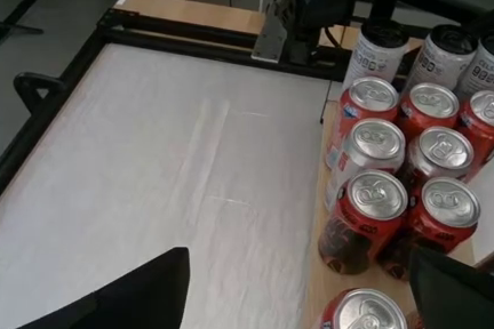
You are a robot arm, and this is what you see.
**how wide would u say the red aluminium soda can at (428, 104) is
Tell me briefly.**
The red aluminium soda can at (428, 104) is approximately 6.7cm in width.

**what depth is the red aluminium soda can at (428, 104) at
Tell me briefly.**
From the viewpoint of this photo, the red aluminium soda can at (428, 104) is 40.5cm away.

